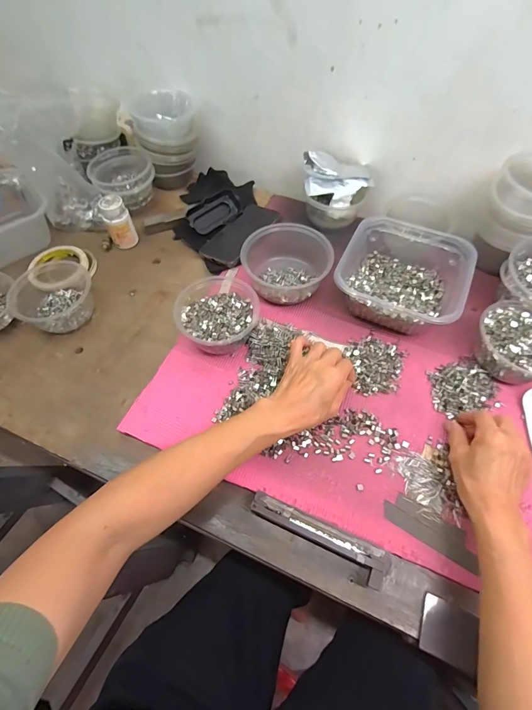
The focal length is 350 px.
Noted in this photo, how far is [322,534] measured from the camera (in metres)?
0.378

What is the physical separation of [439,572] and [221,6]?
81.5cm

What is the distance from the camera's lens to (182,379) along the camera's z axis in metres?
0.496

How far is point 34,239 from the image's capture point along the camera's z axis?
0.618 meters

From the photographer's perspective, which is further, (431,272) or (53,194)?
(53,194)

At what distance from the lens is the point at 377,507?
0.407 meters

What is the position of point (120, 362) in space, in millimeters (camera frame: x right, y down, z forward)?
(-213, 11, 519)

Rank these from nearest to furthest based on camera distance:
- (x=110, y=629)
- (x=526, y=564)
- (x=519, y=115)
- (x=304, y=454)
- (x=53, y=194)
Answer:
(x=526, y=564)
(x=304, y=454)
(x=519, y=115)
(x=53, y=194)
(x=110, y=629)

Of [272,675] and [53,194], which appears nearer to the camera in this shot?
[272,675]

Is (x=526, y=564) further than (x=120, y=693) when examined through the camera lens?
No

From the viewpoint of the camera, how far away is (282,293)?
1.767 ft

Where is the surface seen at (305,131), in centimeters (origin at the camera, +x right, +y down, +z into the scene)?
(7.0, -39.3, 62.5)

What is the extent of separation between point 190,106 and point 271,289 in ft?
1.293

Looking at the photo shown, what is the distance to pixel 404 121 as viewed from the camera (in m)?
0.563

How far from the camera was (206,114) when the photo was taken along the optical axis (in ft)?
2.150

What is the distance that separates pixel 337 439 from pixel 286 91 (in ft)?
1.865

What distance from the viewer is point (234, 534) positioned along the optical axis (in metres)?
0.404

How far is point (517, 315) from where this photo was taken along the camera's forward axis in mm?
477

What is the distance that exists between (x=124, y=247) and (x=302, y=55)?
42.0 cm

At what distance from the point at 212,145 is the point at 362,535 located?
71.5 centimetres

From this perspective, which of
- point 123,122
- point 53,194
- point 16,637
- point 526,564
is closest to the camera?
point 16,637

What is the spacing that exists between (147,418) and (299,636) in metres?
0.803

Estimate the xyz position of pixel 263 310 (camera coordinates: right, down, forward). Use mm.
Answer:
(-4, -70, 562)
